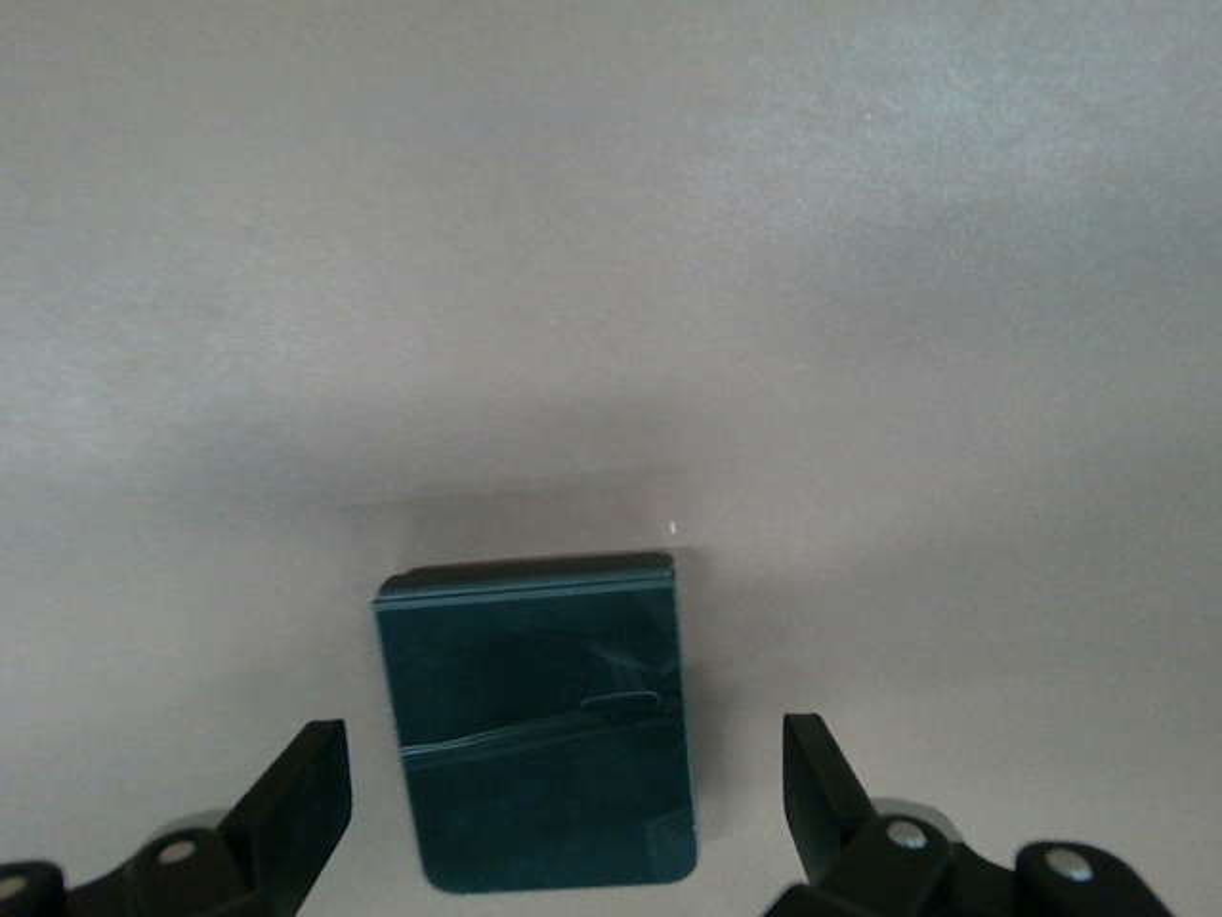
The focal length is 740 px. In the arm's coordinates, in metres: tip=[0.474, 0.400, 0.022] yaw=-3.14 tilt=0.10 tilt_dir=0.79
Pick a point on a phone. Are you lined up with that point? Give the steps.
Phone: pixel (543, 719)
Spot straight below the gripper: (572, 702)
Offset right in the picture ~ -0.007 m
Offset up in the picture ~ -0.004 m
Picture right, in the arm's axes = (cos(yaw), sin(yaw)) = (cos(-3.14), sin(-3.14)) = (-1.000, -0.002)
Picture up, in the arm's axes = (-sin(yaw), cos(yaw)) = (0.002, -1.000)
Move = offset right * picture right + offset up * picture up = -0.007 * (-1.000, -0.002) + (-0.004) * (0.002, -1.000) = (0.007, 0.004) m
Target = tip + move = (0.474, 0.400) + (0.007, 0.004) = (0.481, 0.404) m
Length of the move = sqrt(0.007**2 + 0.004**2) = 0.008 m
Lined up (within 0.02 m)? 0.008 < 0.02, so yes
